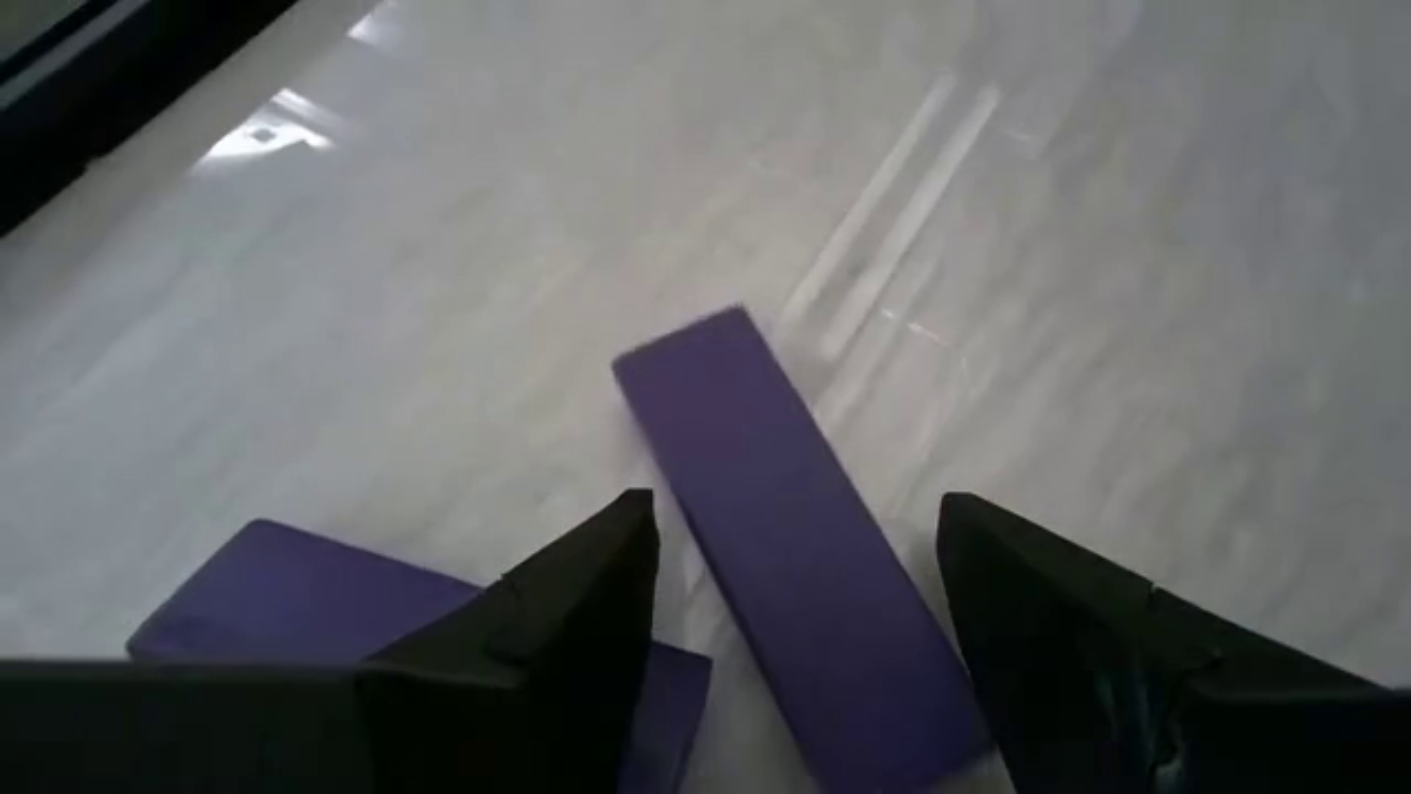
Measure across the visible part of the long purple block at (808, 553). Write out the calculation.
Actual size: about 2.3 cm
Edges: (725, 595), (873, 521)
Apparent size = sqrt((873 - 725)^2 + (595 - 521)^2) = 165 px
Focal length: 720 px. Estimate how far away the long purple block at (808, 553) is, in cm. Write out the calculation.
Depth = focal length * actual size / apparent size = 720 * 2.3 / 165 = 10.0 cm
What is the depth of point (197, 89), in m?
0.164
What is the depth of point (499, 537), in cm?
12.0
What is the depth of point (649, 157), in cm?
14.9
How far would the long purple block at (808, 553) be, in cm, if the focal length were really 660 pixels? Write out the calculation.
Depth = focal length * actual size / apparent size = 660 * 2.3 / 165 = 9.2 cm
